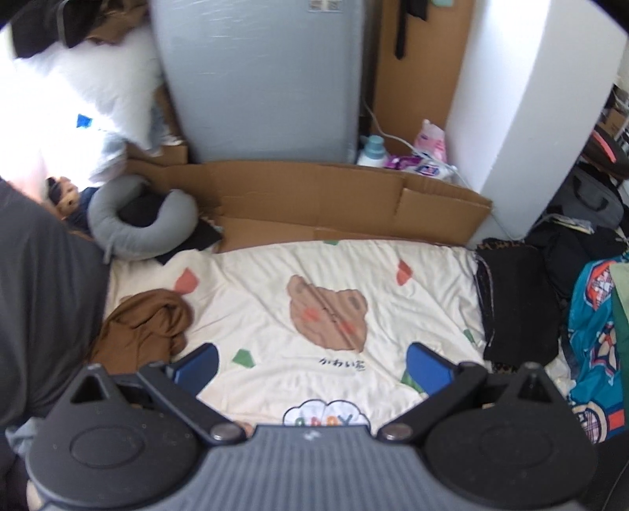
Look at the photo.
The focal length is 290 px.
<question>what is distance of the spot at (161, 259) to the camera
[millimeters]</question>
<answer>~665 millimeters</answer>
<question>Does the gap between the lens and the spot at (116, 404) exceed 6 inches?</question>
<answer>No</answer>
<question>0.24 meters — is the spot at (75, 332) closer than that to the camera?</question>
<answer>No</answer>
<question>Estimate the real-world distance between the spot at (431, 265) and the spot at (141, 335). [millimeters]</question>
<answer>~753 millimeters</answer>
